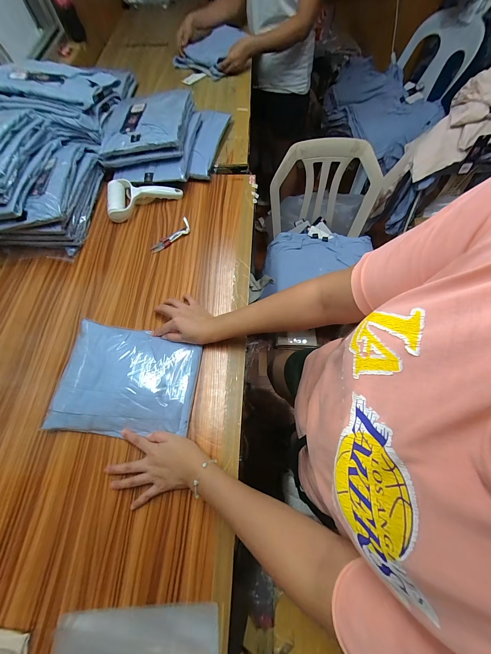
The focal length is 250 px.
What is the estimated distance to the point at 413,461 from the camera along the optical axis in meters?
0.17

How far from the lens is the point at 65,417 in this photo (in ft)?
1.46

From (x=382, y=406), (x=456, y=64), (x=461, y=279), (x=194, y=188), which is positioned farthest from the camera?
(x=456, y=64)

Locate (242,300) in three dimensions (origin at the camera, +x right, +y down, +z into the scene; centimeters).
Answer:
(-0.7, -5.9, 55.9)

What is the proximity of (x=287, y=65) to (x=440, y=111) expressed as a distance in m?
0.96

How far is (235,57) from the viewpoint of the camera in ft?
2.81

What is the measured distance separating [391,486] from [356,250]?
110.9 cm

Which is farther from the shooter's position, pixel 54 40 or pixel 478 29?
pixel 478 29

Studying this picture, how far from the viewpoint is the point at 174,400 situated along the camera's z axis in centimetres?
46.0

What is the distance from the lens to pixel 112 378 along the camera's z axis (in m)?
0.46

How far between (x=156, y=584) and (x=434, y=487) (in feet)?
1.45

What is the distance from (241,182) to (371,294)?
577 millimetres

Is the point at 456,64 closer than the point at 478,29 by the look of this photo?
No

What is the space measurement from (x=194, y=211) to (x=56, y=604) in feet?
2.58

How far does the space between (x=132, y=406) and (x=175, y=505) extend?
0.18 m

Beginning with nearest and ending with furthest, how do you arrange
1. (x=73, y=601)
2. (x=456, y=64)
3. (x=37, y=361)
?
1. (x=73, y=601)
2. (x=37, y=361)
3. (x=456, y=64)

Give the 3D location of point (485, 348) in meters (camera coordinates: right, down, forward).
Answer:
(0.149, 0.013, 0.156)

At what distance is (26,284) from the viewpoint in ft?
1.94

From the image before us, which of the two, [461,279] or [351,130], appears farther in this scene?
[351,130]

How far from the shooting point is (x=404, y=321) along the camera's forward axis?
20.6cm

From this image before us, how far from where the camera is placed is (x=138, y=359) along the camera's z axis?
478 mm

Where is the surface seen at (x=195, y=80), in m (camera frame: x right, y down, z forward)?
(-0.186, -0.914, 0.935)

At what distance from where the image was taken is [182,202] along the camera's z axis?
672mm
